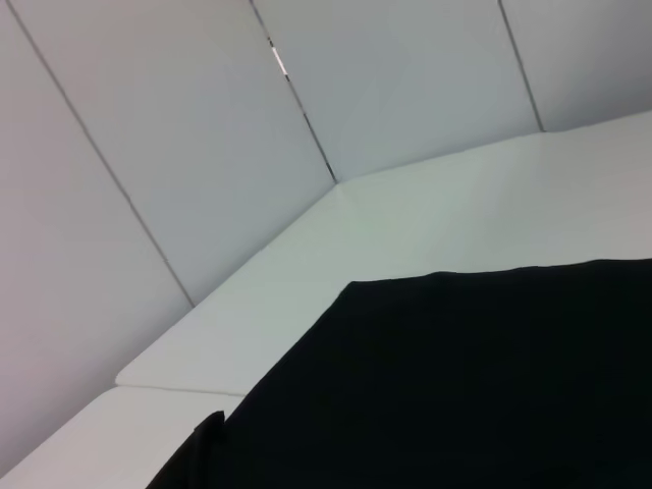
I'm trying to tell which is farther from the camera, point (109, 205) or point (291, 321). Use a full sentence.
Seen from the camera, of point (109, 205) and point (291, 321) the further one is point (109, 205).
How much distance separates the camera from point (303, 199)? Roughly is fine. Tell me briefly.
The range from the camera to point (303, 199) is 1.12 m.
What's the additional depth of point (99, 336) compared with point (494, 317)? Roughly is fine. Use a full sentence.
The distance from the camera to point (99, 336) minus the distance to point (494, 317) comes out to 0.31 m.
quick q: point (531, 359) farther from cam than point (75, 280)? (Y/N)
N
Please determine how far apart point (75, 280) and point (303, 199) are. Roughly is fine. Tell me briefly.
As the crow flies, point (75, 280) to point (303, 199) is 0.43 m.
